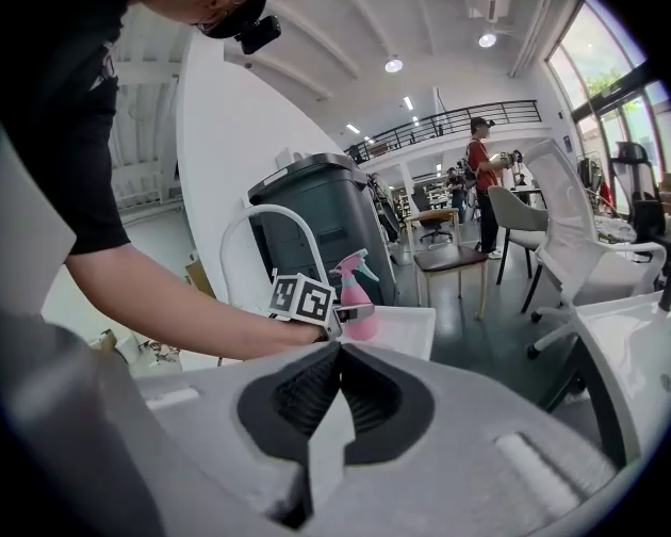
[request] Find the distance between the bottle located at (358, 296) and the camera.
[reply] 36.1 cm.
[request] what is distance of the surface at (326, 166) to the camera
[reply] Approximately 57.8 cm.
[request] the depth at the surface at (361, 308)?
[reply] Estimated at 31.5 cm.
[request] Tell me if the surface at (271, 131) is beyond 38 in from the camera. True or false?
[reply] true
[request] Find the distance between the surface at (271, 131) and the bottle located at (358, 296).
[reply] It comes to 270.0 cm.
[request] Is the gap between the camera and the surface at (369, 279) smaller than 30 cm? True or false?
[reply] false
